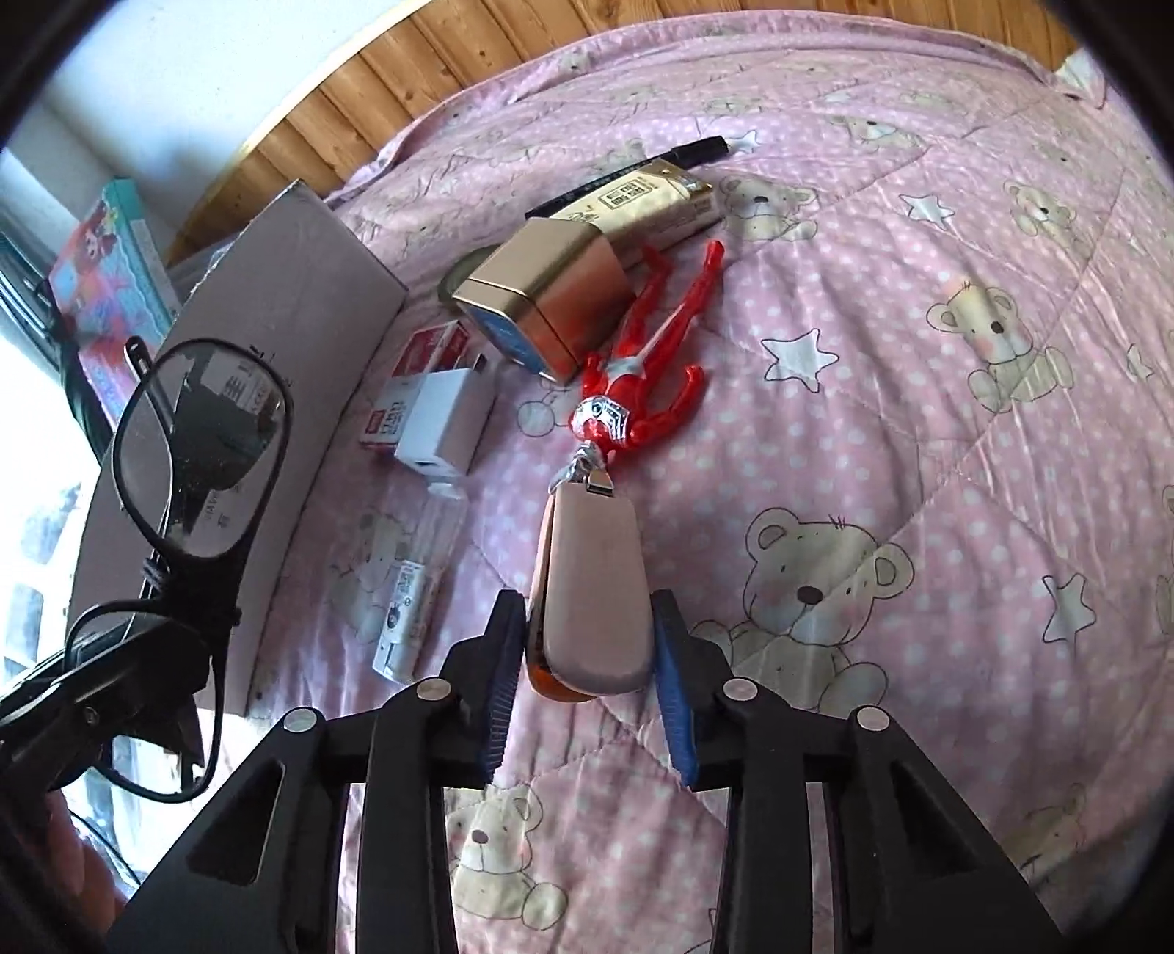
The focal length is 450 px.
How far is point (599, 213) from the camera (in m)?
0.186
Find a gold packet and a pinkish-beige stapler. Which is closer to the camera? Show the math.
Gold packet: at (646, 202), depth ≈ 17.7 cm
Pinkish-beige stapler: at (594, 580), depth ≈ 11.1 cm
Compare the depths: 11.1 < 17.7
Answer: pinkish-beige stapler
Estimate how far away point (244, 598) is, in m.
0.196
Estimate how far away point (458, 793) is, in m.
0.125
